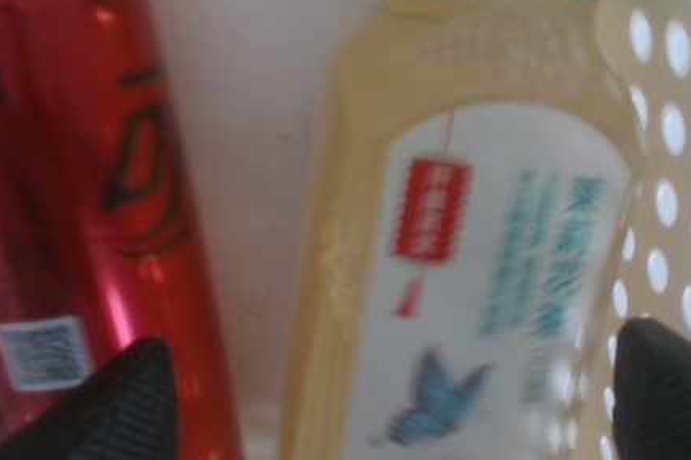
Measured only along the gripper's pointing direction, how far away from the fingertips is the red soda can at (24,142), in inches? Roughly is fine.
2 in from the fingertips.

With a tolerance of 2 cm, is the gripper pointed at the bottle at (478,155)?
No

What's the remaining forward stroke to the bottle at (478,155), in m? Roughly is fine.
0.04 m forward.

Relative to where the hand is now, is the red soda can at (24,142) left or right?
Left, judging by the image.

